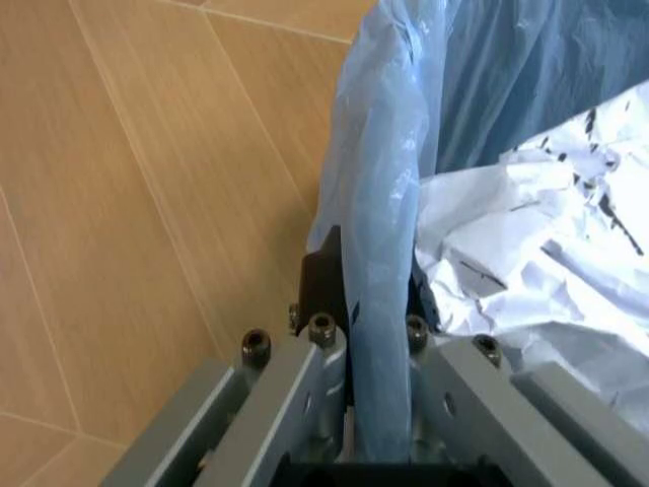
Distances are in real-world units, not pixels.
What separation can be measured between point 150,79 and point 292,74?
18.1 cm

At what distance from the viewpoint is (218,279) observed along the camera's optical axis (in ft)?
1.120

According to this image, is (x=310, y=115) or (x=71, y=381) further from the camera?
(x=310, y=115)

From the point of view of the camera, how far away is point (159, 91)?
41.1 centimetres

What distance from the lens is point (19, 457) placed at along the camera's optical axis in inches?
11.64

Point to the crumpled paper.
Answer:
(537, 245)

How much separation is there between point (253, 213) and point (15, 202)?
0.884 feet

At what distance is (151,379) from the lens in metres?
0.315

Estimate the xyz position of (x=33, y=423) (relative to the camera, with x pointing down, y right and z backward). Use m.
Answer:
(0.123, -0.268, -0.304)

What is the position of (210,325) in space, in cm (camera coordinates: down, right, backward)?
(5.9, -11.2, -32.9)

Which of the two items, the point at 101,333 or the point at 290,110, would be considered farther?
the point at 290,110

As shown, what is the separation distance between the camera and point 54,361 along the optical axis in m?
0.319

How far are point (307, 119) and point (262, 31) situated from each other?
0.122m

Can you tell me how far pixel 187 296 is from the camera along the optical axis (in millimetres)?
336

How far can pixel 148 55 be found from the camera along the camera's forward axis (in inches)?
16.83

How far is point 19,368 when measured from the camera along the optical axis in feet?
1.044

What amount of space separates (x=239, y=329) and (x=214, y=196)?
11.8 cm
